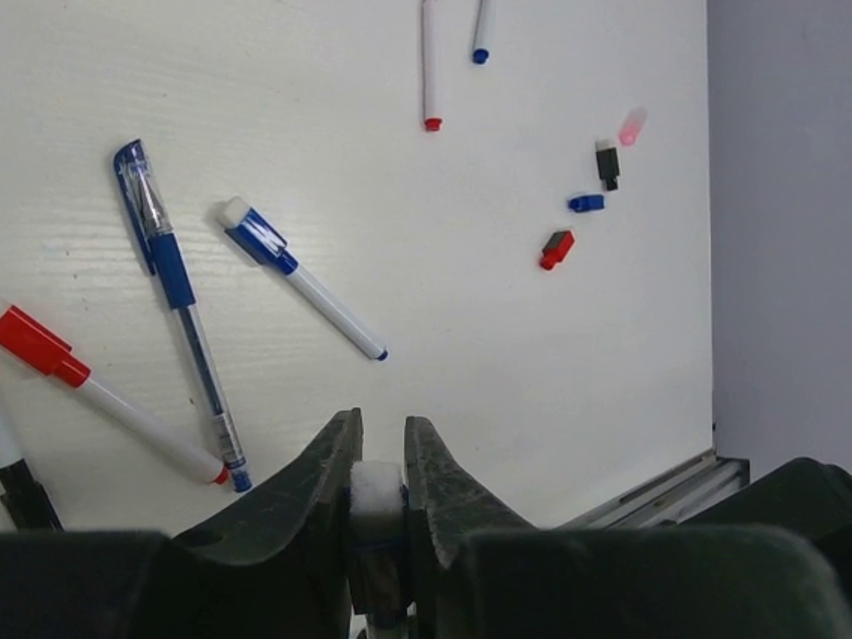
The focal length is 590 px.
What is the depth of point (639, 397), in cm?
53.4
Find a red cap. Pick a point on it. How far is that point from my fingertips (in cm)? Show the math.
Where the fingertips would meet: pixel (383, 425), depth ≈ 14.9 cm
Red cap: pixel (17, 331), depth ≈ 19.2 cm
Ahead = object depth - fingertip depth = 19.2 - 14.9 = 4.3 cm
Right of the fingertips ≈ -12.3 cm
Down from the fingertips ≈ -2.6 cm
Straight-line distance = sqrt(ahead^2 + right^2 + down^2) = sqrt(4.3^2 + (-12.3)^2 + (-2.6)^2) = 13.3 cm
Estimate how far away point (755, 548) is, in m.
0.033
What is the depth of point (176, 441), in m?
0.237
